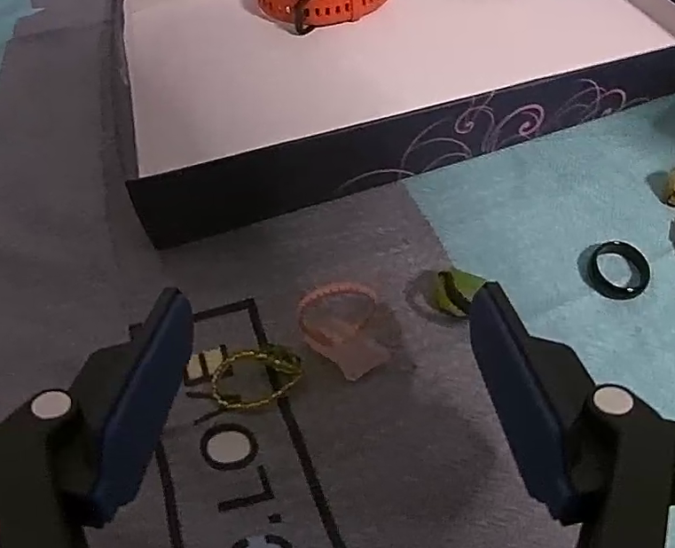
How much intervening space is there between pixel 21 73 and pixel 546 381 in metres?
0.28

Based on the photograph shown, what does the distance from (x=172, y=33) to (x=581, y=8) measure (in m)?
0.23

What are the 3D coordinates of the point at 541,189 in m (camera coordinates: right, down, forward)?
(0.074, -0.029, 0.187)

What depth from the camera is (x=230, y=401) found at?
0.15 m

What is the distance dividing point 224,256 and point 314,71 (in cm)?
10.3

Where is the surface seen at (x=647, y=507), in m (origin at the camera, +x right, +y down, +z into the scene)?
(0.040, 0.033, 0.059)

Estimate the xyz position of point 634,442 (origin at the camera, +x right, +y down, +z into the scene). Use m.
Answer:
(0.043, 0.027, 0.070)

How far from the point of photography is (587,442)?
75 millimetres

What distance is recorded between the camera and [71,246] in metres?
0.18

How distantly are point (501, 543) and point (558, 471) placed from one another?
0.06 meters

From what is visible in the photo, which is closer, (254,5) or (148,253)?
(148,253)

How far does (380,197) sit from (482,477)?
101 millimetres

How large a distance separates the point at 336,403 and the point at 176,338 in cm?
5.5

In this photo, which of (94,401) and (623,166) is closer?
(94,401)

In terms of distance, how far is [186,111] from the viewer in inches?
8.48

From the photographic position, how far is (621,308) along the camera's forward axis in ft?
0.52

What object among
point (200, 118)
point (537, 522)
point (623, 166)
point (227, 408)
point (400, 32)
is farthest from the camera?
point (400, 32)

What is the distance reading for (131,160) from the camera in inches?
6.52

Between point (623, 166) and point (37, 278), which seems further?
point (623, 166)

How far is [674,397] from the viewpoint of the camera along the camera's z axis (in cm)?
13.8

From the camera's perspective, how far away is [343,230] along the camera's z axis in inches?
7.11

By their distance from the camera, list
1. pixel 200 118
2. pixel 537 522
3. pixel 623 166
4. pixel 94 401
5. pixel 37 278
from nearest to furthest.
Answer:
pixel 94 401 → pixel 537 522 → pixel 37 278 → pixel 623 166 → pixel 200 118

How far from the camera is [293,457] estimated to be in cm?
13.8
